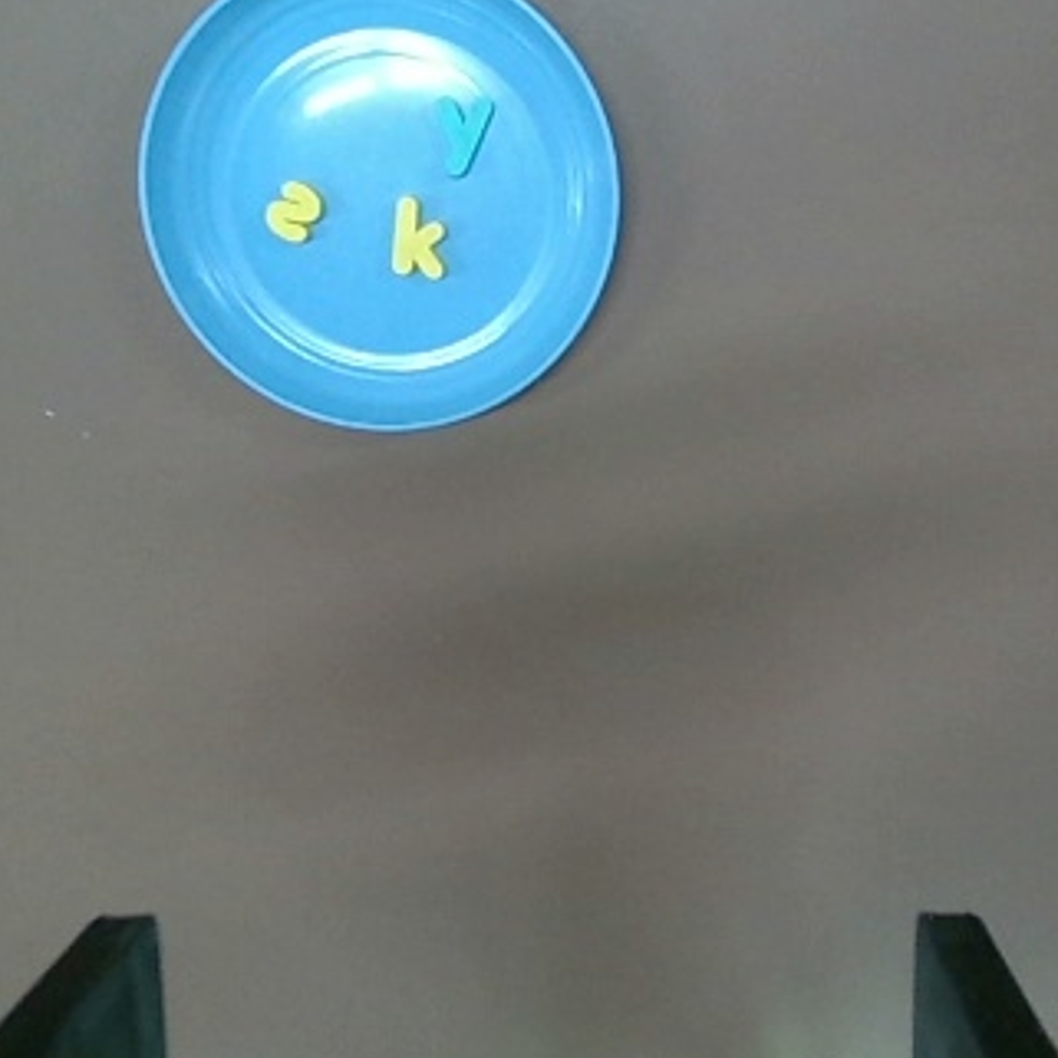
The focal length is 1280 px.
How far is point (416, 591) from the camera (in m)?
0.60
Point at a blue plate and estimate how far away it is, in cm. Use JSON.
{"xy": [374, 163], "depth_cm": 53.9}
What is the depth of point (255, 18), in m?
0.52
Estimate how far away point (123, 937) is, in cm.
14.1
